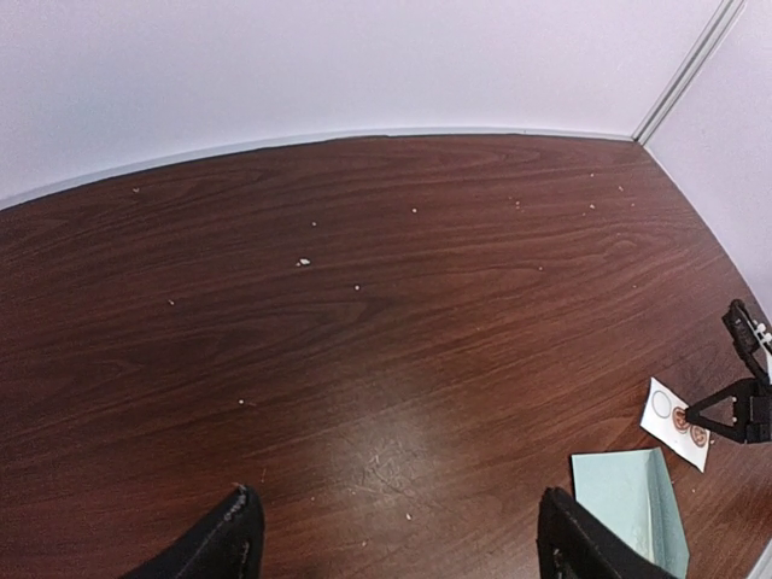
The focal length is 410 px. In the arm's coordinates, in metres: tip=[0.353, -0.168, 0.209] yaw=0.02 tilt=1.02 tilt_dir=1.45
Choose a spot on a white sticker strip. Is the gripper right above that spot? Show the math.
White sticker strip: at (664, 421)
Where the gripper would land: (339, 528)
Error right in the picture: about 0.339 m
Error up in the picture: about 0.086 m
Picture right, in the arm's axes = (cos(yaw), sin(yaw)) = (cos(0.02), sin(0.02)) = (1.000, 0.020)
Picture up, in the arm's axes = (-sin(yaw), cos(yaw)) = (-0.020, 1.000)
Move = error right * picture right + error up * picture up = 0.339 * (1.000, 0.020) + 0.086 * (-0.020, 1.000) = (0.337, 0.093) m
Target = tip + move = (0.353, -0.168) + (0.337, 0.093) = (0.690, -0.075) m
Length of the move = sqrt(0.337^2 + 0.093^2) = 0.350 m
Lined up (within 0.02 m)? 0.350 >= 0.02, so no
